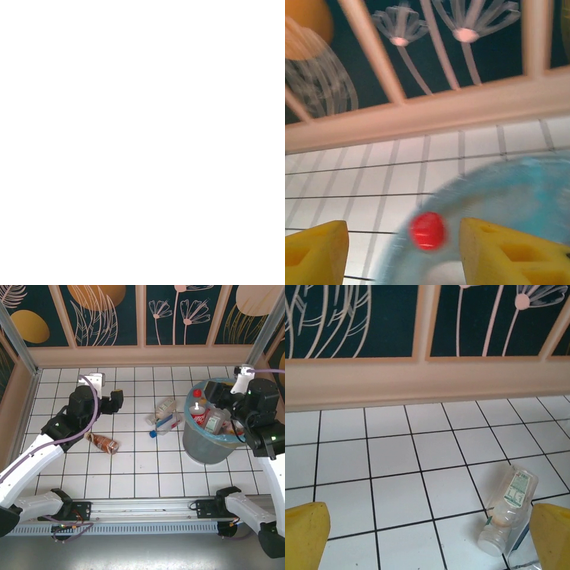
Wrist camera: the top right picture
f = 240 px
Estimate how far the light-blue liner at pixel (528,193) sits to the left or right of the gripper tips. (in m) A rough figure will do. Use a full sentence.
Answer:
Laterally, the light-blue liner at pixel (528,193) lies away from the gripper tips by 0.12 m right.
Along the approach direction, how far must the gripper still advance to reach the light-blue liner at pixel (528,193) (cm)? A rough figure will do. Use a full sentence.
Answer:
Ignoring sideways offset, the light-blue liner at pixel (528,193) is ahead of the fingertips along the gripper's pointing direction by 11 cm.
